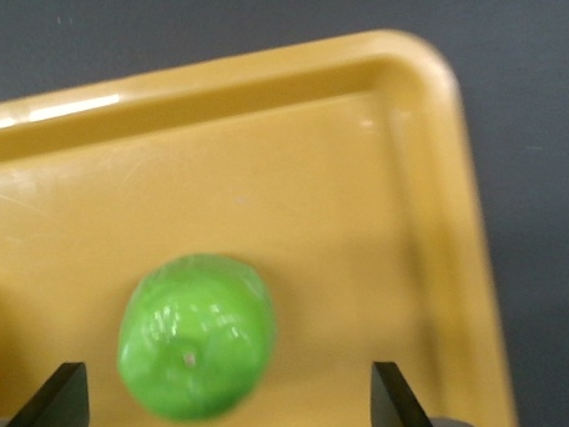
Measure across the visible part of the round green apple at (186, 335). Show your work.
Physical span ≈ 6.7 cm
Opposite edges: (122, 319), (270, 356)
Span in the image = sqrt((270 - 122)^2 + (356 - 319)^2) = 153 px
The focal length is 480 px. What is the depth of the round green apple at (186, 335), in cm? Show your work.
Depth = focal length * physical span / span in the image = 480 * 6.7 / 153 = 21.0 cm
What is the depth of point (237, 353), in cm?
20.1
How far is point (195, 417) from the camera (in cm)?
20.3
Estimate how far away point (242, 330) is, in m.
0.202
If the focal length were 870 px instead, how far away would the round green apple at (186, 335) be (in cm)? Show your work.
Depth = focal length * physical span / span in the image = 870 * 6.7 / 153 = 38.1 cm
